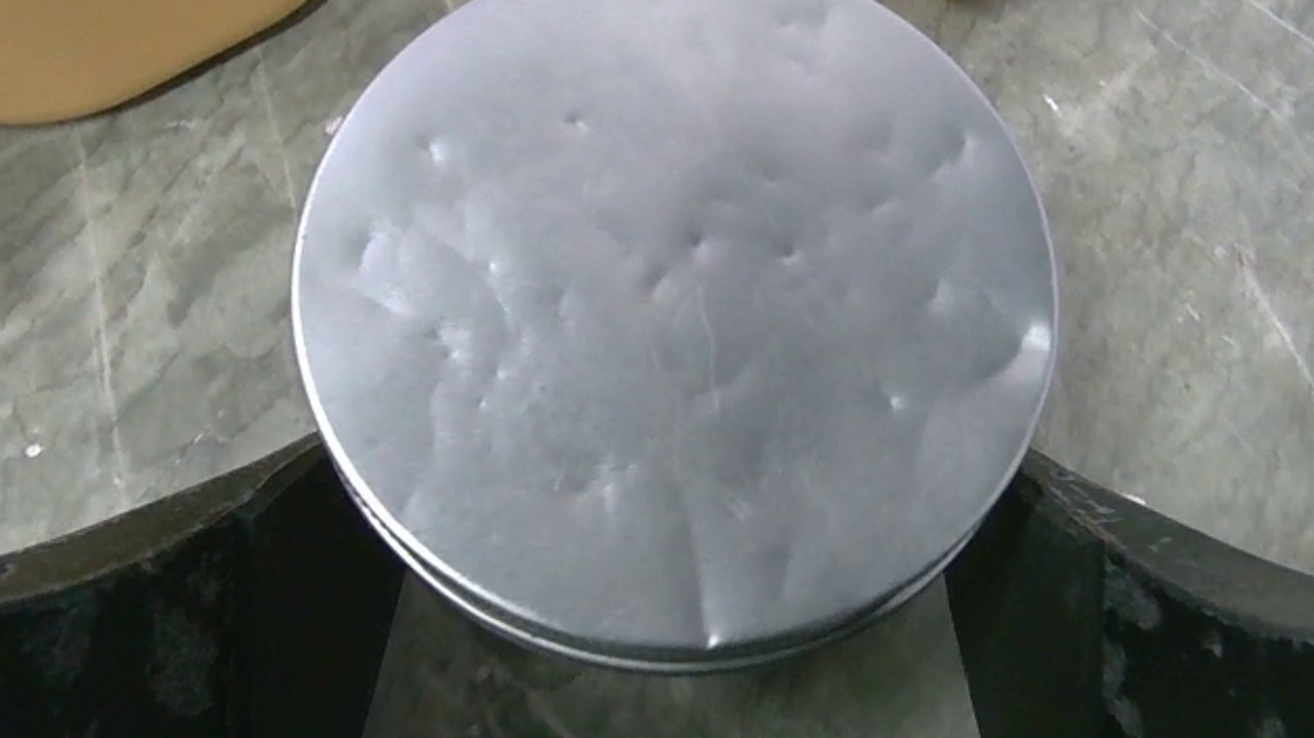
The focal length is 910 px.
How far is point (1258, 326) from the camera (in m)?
0.172
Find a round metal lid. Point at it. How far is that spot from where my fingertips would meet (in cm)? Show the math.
Where the fingertips would meet: pixel (675, 412), depth ≈ 14.9 cm
Round metal lid: pixel (673, 256), depth ≈ 9.4 cm
Ahead = object depth - fingertip depth = 9.4 - 14.9 = -5.5 cm
Right of the fingertips ≈ 0.2 cm
Down from the fingertips ≈ -2.3 cm
Straight-line distance = √(ahead² + right² + down²) = √((-5.5)² + 0.2² + (-2.3)²) = 6.0 cm
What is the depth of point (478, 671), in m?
0.141
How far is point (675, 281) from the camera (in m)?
0.093
